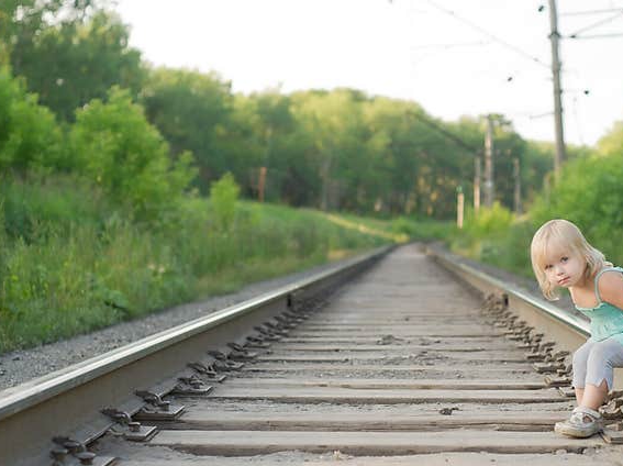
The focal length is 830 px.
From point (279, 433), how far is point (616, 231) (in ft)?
38.1

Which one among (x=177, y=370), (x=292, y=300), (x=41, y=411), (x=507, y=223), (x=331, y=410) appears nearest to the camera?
(x=41, y=411)

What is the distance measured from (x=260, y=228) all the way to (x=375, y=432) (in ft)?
58.4

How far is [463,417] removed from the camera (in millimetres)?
3356

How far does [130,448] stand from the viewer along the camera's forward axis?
2977 millimetres

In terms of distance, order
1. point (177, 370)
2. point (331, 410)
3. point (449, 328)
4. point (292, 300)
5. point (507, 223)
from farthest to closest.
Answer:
point (507, 223) > point (292, 300) > point (449, 328) > point (177, 370) > point (331, 410)

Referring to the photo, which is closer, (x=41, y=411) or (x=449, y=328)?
(x=41, y=411)

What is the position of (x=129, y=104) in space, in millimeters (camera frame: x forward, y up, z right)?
(18516, 2793, -3976)

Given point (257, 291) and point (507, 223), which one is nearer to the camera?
point (257, 291)

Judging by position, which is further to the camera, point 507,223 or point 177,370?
point 507,223

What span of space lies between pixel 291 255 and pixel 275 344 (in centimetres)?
1664

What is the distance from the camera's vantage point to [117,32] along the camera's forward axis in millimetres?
51672

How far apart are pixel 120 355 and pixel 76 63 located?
48.3 meters

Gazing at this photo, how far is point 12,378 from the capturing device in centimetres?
479

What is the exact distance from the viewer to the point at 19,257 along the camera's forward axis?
7392 millimetres

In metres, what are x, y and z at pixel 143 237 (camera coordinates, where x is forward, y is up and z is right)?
(12.32, -0.08, -2.46)

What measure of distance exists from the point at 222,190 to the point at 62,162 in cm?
389

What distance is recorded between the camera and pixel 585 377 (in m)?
3.27

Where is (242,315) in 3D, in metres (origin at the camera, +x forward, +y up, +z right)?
(6.26, -0.63, -0.52)

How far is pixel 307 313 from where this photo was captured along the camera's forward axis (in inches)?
328

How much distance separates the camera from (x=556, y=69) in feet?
67.2

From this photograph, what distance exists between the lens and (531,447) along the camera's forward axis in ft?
9.43

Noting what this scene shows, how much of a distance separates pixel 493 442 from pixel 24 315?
4865 millimetres
